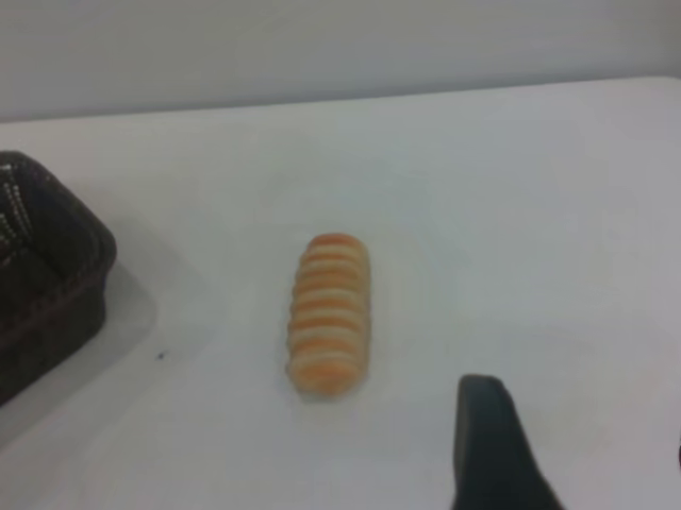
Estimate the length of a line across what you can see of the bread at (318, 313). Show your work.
True span ≈ 6.1 cm
Endpoints: (290, 312), (368, 317)
Apparent span = √((368 − 290)² + (317 − 312)²) = 78 px
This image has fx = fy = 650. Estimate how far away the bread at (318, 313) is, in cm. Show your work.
Distance = focal length × true span ÷ apparent span = 650 × 6.1 ÷ 78 = 50.8 cm
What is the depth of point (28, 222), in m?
0.59
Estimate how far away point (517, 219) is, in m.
0.59
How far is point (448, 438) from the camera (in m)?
0.46
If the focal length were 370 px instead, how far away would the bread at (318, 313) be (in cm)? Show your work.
Distance = focal length × true span ÷ apparent span = 370 × 6.1 ÷ 78 = 28.9 cm
